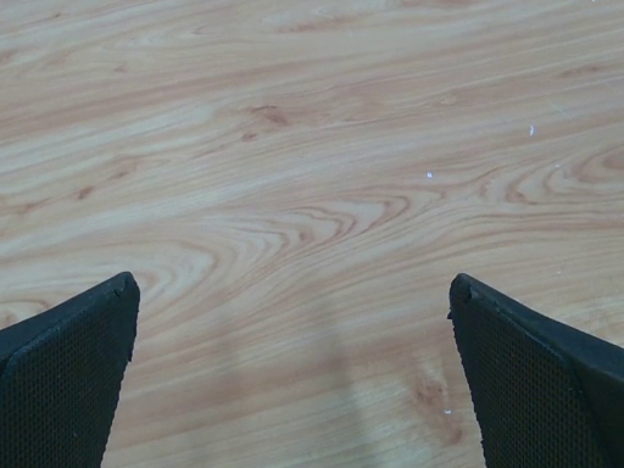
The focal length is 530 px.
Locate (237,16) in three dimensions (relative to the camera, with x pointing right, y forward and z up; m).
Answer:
(-0.052, 0.357, 0.151)

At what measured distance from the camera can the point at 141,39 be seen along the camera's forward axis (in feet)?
1.15

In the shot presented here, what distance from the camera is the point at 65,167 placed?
0.30 meters

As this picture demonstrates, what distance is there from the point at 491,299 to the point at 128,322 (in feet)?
0.30

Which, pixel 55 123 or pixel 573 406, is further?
pixel 55 123

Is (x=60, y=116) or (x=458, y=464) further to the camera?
(x=60, y=116)

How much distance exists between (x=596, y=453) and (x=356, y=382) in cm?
14.8

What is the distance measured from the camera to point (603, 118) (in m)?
0.29

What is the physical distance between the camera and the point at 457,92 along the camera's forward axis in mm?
305

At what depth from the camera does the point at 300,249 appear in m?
0.26

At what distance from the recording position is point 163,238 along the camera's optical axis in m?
0.27

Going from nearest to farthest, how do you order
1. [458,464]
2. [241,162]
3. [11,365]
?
[11,365] → [458,464] → [241,162]

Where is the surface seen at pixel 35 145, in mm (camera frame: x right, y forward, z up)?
(-166, 307, 53)

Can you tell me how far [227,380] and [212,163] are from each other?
0.399 ft

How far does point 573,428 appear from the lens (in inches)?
3.38

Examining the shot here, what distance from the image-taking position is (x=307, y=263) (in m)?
0.25

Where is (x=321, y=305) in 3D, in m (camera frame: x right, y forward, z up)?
(0.004, 0.241, -0.032)

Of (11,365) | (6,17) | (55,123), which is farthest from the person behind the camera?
(6,17)

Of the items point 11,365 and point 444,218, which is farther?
point 444,218

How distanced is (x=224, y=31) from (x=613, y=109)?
242mm

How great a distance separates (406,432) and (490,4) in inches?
10.91

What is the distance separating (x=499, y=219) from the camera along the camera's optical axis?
0.26 metres

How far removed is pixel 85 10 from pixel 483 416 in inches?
15.07
